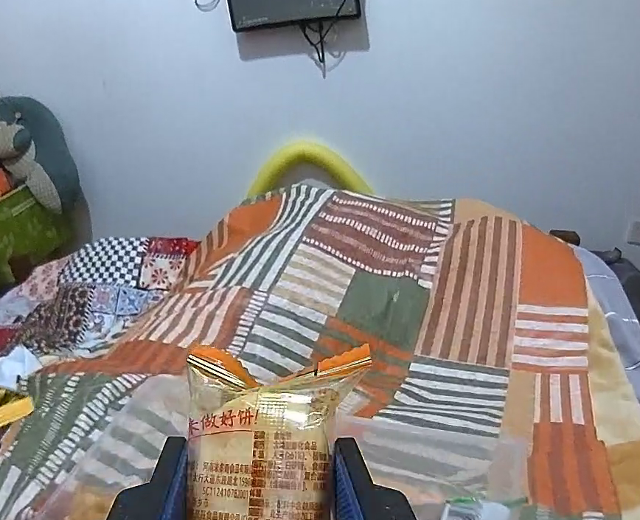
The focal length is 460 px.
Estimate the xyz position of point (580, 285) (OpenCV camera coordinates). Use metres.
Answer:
(0.352, 0.019, 0.543)

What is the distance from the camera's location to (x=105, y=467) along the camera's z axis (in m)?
0.30

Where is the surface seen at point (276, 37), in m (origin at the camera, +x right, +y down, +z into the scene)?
(-0.112, -0.714, 1.328)

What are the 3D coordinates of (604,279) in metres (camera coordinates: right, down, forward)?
(0.421, 0.009, 0.581)

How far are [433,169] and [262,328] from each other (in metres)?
1.11

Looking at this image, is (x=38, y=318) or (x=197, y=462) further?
(x=38, y=318)

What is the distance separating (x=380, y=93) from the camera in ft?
4.52

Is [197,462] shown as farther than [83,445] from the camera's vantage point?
No

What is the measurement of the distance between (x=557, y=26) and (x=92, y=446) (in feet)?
5.18

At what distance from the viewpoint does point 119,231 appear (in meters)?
1.70

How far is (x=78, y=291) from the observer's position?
951 millimetres

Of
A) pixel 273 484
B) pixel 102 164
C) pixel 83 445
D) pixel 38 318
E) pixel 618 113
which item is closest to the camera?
pixel 273 484

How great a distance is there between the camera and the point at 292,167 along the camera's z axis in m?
1.50

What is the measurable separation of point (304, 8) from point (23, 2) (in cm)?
110.0

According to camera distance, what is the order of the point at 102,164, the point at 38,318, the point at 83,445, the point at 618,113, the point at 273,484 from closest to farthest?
1. the point at 273,484
2. the point at 83,445
3. the point at 38,318
4. the point at 618,113
5. the point at 102,164

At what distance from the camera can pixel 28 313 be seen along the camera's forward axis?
93.0 centimetres

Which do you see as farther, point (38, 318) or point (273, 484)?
point (38, 318)

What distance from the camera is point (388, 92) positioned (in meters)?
1.37

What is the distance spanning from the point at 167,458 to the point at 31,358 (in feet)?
2.50

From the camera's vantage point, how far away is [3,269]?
1.26 m

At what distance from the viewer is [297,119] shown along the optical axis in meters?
1.45

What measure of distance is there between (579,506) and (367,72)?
134.3 cm

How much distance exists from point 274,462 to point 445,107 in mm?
1445
